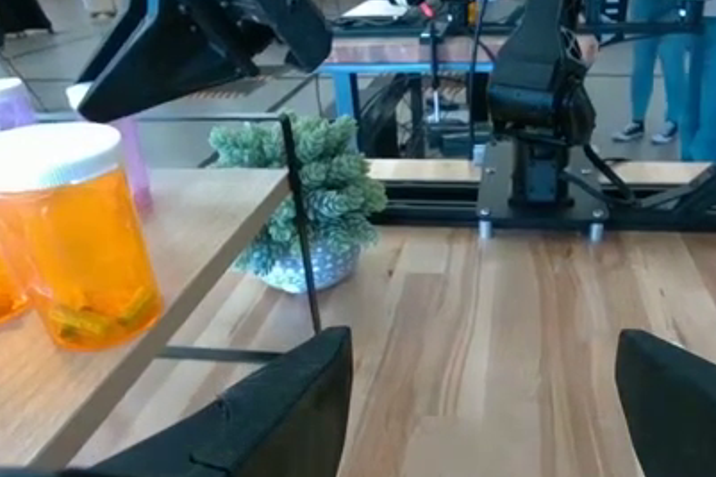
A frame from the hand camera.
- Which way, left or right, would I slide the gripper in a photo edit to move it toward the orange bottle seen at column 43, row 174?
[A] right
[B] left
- B
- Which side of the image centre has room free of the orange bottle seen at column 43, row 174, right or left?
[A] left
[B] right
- B
